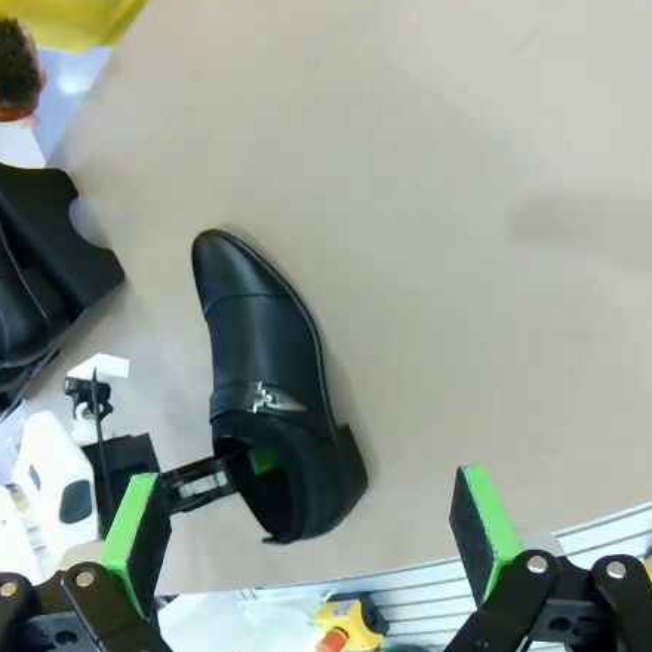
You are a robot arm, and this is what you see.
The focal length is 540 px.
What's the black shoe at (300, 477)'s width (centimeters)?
10 centimeters, roughly.
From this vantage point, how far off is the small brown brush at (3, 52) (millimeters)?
Close to 415 millimeters.
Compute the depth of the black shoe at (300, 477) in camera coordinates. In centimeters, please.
Its depth is about 41 centimeters.
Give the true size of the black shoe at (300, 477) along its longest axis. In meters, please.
Roughly 0.28 meters.
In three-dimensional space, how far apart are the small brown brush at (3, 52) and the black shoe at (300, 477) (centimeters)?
approx 48 centimeters
